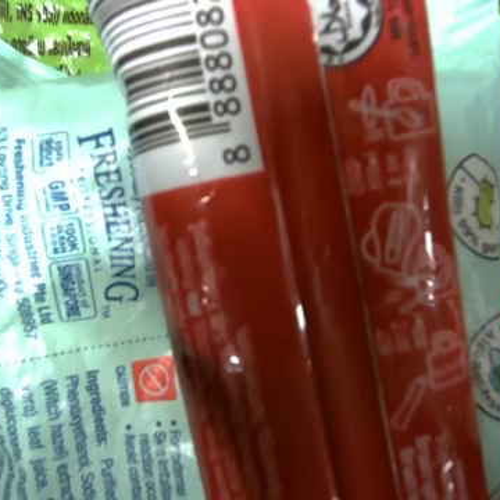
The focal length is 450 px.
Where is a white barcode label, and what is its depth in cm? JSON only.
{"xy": [172, 46], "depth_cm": 5.2}
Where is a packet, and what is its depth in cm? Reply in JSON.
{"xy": [79, 414], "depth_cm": 5.9}
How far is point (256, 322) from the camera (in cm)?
5.4
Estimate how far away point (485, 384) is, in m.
0.06
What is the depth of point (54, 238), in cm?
5.7
